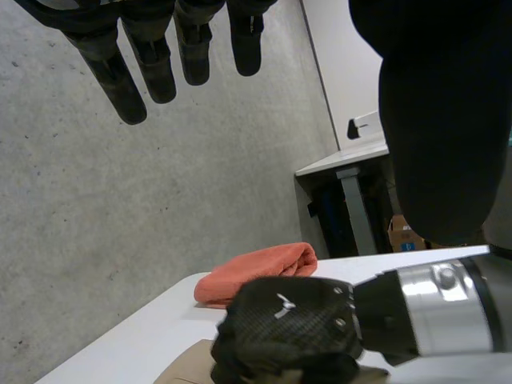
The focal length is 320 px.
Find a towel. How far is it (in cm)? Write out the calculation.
Location: (218, 288)
Edge pixels: (194, 295), (313, 250)
Size in the image = √((313 − 194)² + (295 − 250)²) = 127 px
Actual size ≈ 26.7 cm
Distance = focal length × actual size / size in the image = 320 × 26.7 / 127 = 67.3 cm
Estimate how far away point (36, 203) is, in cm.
62.0
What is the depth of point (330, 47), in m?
2.40
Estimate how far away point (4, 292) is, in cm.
54.9
